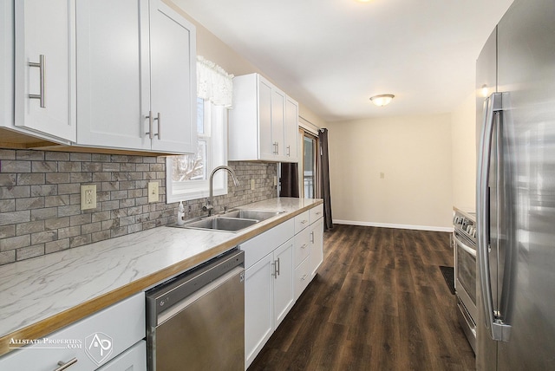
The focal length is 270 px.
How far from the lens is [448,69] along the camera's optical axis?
317 centimetres

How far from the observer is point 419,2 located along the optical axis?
6.30ft

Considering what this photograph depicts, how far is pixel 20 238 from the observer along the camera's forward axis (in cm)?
107

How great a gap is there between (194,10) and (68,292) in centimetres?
205

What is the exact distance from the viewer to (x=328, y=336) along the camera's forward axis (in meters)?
2.04

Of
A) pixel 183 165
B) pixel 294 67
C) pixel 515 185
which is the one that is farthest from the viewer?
pixel 294 67

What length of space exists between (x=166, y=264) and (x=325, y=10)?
2041 mm

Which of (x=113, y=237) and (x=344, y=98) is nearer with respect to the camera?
(x=113, y=237)

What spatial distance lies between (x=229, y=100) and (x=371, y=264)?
275 centimetres

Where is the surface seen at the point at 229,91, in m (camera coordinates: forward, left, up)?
(2.42, 0.43, 0.84)

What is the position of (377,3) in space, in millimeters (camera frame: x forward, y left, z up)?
(1926, -711, 1296)

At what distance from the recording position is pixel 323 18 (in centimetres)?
213

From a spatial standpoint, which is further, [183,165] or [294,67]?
[294,67]

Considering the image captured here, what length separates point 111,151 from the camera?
4.23ft

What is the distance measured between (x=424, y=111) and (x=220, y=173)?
15.3 feet

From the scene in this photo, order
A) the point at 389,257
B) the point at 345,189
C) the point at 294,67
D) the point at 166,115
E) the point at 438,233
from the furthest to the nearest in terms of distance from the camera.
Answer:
the point at 345,189
the point at 438,233
the point at 389,257
the point at 294,67
the point at 166,115

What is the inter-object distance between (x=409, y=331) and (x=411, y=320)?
19 cm

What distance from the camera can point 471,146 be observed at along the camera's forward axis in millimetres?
4156

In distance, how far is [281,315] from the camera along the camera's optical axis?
6.77 ft

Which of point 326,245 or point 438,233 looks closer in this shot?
point 326,245

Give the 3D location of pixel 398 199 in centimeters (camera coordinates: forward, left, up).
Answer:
(592, -264, -31)

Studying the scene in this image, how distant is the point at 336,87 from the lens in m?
3.87

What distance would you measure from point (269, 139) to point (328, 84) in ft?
5.23
